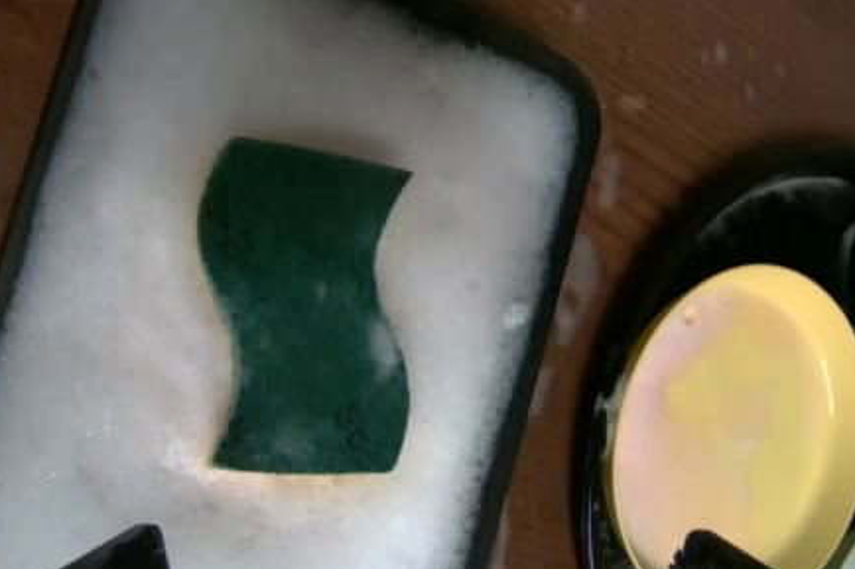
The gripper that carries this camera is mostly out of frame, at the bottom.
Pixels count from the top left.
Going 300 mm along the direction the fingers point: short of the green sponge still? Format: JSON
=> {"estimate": false}
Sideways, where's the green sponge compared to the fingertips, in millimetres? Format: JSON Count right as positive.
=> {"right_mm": -41}
